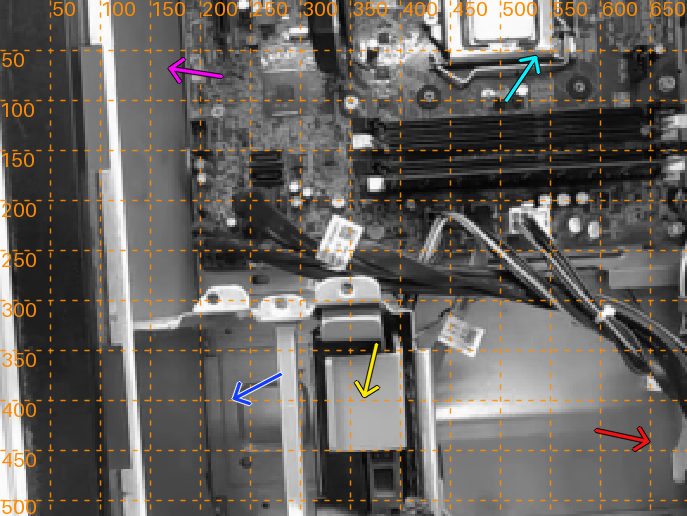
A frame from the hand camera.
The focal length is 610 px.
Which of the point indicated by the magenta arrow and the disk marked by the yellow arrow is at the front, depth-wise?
disk marked by the yellow arrow

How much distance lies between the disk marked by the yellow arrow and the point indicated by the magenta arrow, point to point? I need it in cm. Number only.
19.6

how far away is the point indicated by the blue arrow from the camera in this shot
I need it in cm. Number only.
31.6

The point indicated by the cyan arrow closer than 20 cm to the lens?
No.

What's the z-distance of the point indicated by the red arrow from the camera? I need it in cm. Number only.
31.3

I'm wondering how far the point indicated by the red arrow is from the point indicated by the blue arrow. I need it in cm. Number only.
22.0

